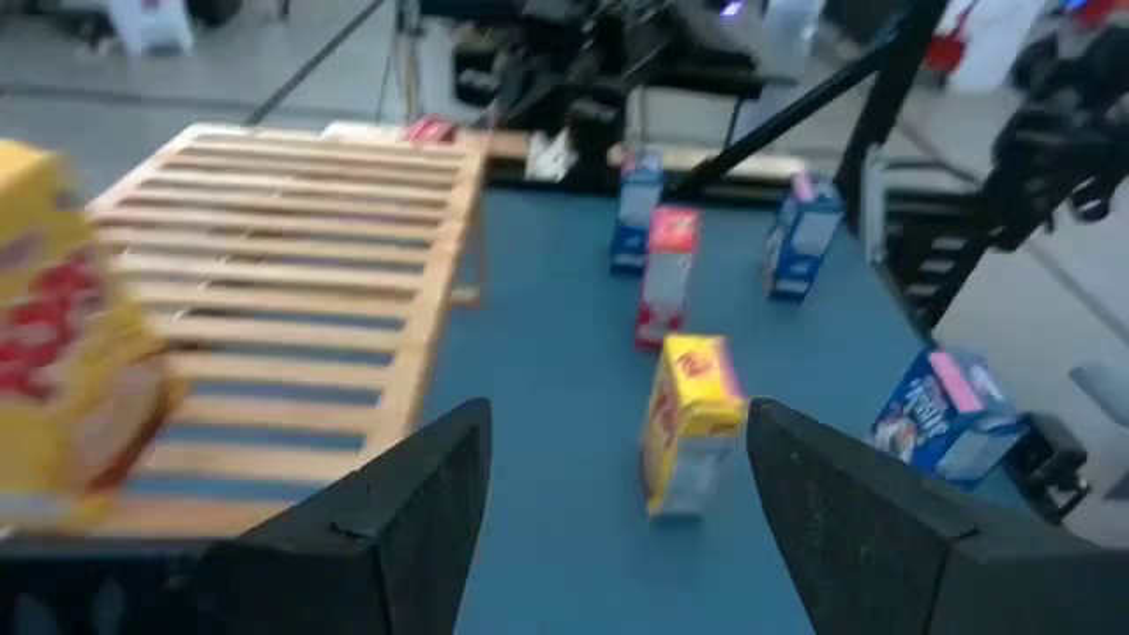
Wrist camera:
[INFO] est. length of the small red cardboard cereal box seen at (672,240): 13.1 centimetres.
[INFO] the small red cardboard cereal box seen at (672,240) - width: 3.7 centimetres.
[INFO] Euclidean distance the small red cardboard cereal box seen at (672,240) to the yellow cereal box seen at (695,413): 19.0 centimetres.
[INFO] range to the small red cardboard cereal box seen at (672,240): 49.1 centimetres.
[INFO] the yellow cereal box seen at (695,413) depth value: 34.9 centimetres.
